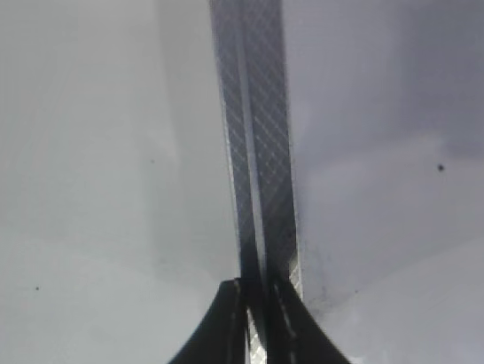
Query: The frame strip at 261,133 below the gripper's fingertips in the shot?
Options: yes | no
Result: no
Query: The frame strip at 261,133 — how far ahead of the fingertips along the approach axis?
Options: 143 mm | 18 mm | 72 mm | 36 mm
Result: 18 mm
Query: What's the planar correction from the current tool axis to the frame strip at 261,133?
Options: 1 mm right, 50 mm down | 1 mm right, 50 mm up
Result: 1 mm right, 50 mm up
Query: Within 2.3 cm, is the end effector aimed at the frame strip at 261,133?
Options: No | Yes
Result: No
